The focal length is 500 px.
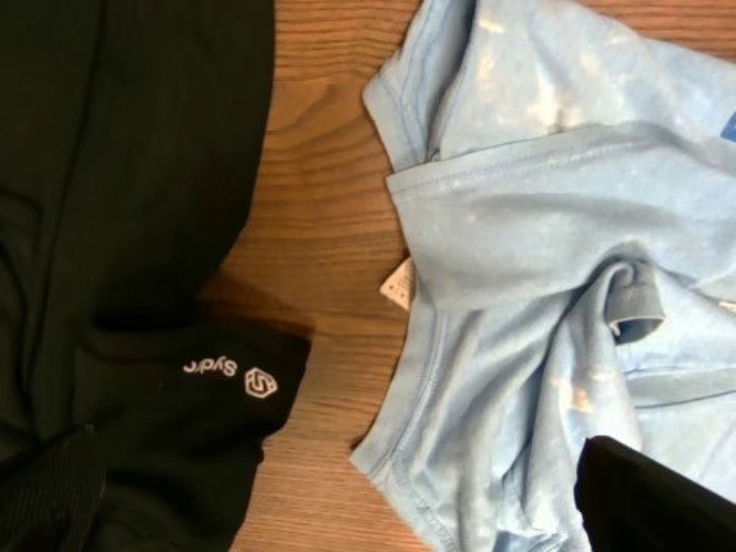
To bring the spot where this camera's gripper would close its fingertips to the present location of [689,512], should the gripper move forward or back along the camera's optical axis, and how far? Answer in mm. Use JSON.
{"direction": "back", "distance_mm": 27}

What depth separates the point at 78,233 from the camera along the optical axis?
26.1 cm

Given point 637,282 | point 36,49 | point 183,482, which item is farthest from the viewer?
point 183,482

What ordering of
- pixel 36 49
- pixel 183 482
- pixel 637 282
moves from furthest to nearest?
pixel 183 482 → pixel 36 49 → pixel 637 282

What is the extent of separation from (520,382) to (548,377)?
14mm

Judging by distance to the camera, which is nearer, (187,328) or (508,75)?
(508,75)

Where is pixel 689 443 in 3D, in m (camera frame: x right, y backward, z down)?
(0.175, -0.278, 0.092)

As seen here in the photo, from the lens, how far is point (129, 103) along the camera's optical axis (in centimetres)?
25.0

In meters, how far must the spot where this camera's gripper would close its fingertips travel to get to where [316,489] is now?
0.232

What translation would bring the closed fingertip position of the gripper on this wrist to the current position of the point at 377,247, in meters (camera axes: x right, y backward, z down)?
(0.011, -0.176, -0.049)

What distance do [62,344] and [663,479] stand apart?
29.0cm

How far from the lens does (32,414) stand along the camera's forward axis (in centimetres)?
27.9

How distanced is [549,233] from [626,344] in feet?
0.269

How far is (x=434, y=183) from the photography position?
0.249 m

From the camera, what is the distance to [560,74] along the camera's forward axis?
0.234m

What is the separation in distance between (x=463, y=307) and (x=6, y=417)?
26.3cm

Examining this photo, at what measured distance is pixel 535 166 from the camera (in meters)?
0.243

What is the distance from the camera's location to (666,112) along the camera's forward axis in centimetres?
23.7

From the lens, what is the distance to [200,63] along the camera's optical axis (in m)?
0.246

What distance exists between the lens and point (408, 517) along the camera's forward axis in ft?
0.977

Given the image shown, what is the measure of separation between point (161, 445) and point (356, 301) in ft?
0.448

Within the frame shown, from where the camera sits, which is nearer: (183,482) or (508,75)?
(508,75)

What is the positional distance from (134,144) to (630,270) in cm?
25.0

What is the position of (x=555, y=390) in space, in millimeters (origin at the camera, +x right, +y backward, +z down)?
(94, -254, 57)

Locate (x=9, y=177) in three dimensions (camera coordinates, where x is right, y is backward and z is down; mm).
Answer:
(-195, -260, -54)

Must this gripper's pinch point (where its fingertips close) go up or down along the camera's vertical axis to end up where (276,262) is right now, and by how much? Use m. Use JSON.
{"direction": "up", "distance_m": 0.041}
